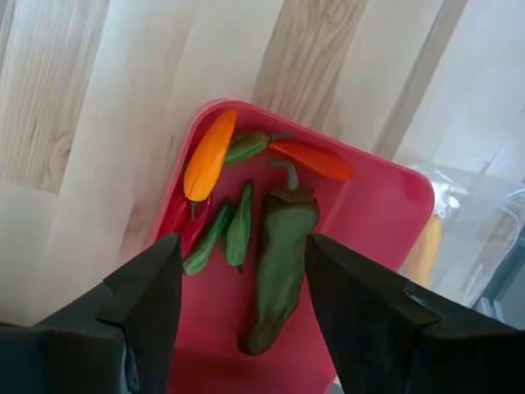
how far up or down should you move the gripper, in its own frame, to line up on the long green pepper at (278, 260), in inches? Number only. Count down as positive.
2.3
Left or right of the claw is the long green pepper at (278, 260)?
right
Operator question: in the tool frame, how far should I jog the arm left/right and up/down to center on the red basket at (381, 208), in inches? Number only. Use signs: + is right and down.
3.4, 1.1
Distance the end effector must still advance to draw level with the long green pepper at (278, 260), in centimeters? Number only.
9.6
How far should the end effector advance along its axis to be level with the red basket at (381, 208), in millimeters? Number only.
98
